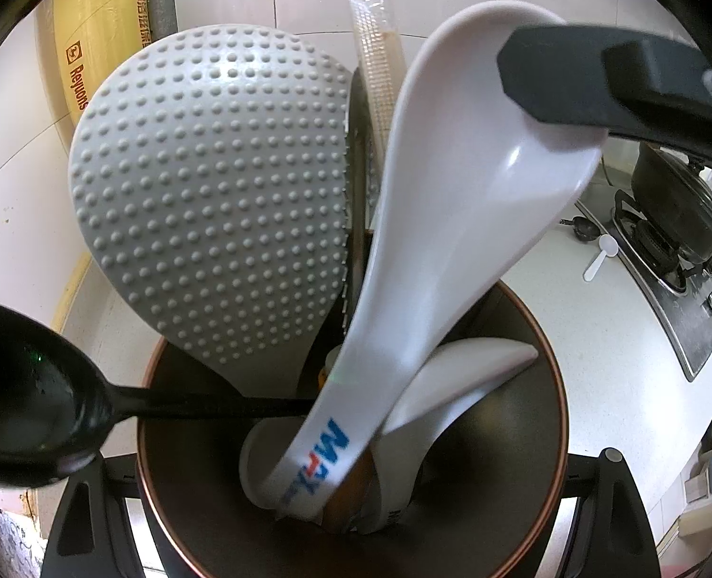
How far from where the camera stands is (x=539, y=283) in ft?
1.165

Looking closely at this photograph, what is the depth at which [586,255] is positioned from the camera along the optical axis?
1.319 ft

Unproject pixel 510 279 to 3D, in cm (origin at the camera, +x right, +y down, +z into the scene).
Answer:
(20.7, -1.5, 35.6)

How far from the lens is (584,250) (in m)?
0.410

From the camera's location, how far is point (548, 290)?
0.347 metres

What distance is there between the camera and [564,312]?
0.323m

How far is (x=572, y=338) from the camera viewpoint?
295mm

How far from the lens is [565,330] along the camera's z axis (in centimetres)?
30.3

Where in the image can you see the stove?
[682,283]

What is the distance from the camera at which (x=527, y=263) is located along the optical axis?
378mm
